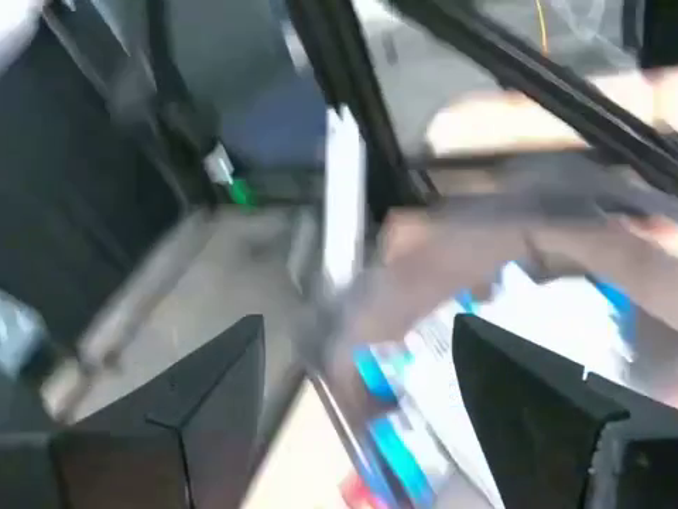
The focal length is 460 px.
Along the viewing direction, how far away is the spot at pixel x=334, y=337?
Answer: around 34.7 centimeters
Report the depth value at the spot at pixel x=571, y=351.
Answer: around 25.5 centimeters
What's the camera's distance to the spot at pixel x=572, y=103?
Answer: around 28.7 centimeters
